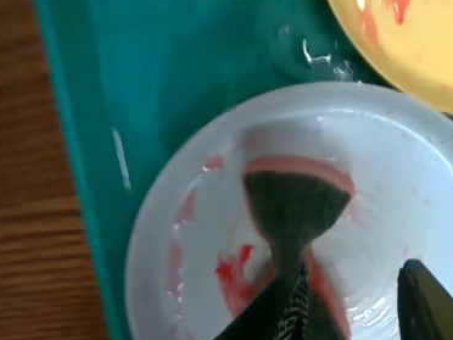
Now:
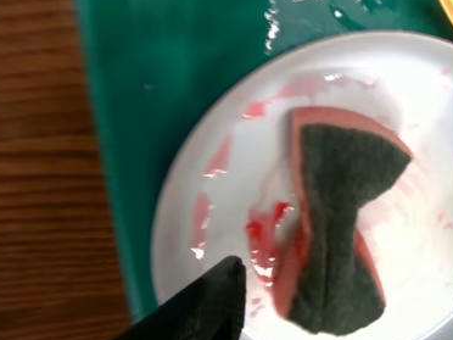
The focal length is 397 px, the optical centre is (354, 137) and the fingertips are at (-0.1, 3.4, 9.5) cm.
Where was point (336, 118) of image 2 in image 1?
[282, 164]
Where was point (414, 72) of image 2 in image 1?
[358, 116]
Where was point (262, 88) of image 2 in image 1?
[216, 143]
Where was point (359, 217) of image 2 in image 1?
[316, 255]
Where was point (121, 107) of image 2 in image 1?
[98, 171]
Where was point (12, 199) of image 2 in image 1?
[22, 254]
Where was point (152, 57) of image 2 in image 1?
[125, 127]
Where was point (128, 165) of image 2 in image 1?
[106, 221]
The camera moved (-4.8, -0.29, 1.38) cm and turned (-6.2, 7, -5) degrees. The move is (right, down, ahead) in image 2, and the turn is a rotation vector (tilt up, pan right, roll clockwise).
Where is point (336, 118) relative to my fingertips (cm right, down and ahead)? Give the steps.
Same point in image 1: (282, 164)
Lens distortion: small
Corrected for the turn = (282, 164) rotated by (6.2, -7, 5) degrees = (230, 112)
Parallax in x = 230 - 336 = -106 px
Pixels from centre = 230 - 354 = -124 px
Depth = (focal length * move right - pixels from centre * move ahead) / parallax = (397 * (-4.8) - (-124) * 1.38) / (-106) = (-1905.6 - (-171.12)) / (-106) = -1734.48 / (-106) = 16.4 cm
Right of the camera = (x - centre x) * depth / focal length = (336 - 354) * 16.4 / 397 = -0.7 cm
Down from the camera = (y - centre y) * depth / focal length = (118 - 137) * 16.4 / 397 = -0.8 cm
From the fingertips = (right, down, depth) - fingertips = (-0.7, -0.8, 16.4) - (-0.1, 3.4, 9.5) = (-0.6, -4.2, 6.9) cm
Between the fingers? no
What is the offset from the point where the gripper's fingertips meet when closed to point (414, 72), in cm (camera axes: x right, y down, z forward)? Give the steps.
Same point in image 1: (358, 116)
Lens distortion: small
Corrected for the turn = (358, 116) rotated by (6.2, -7, 5) degrees = (313, 71)
Parallax in x = 313 - 414 = -101 px
Pixels from centre = 313 - 354 = -41 px
Depth = (focal length * move right - pixels from centre * move ahead) / parallax = (397 * (-4.8) - (-41) * 1.38) / (-101) = (-1905.6 - (-56.58)) / (-101) = -1849.02 / (-101) = 18.3 cm
Right of the camera = (x - centre x) * depth / focal length = (414 - 354) * 18.3 / 397 = 2.8 cm
Down from the camera = (y - centre y) * depth / focal length = (72 - 137) * 18.3 / 397 = -3.0 cm
From the fingertips = (right, down, depth) - fingertips = (2.8, -3.0, 18.3) - (-0.1, 3.4, 9.5) = (2.9, -6.4, 8.8) cm
Between the fingers? no
